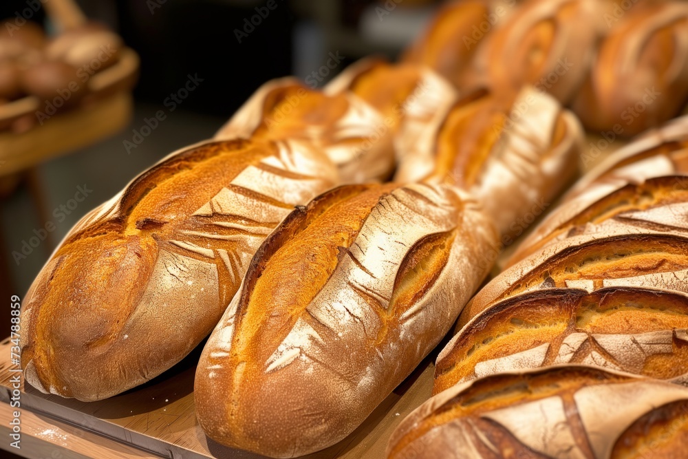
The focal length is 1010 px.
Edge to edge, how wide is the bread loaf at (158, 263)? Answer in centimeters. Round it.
11

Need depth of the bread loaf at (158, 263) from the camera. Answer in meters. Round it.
0.70

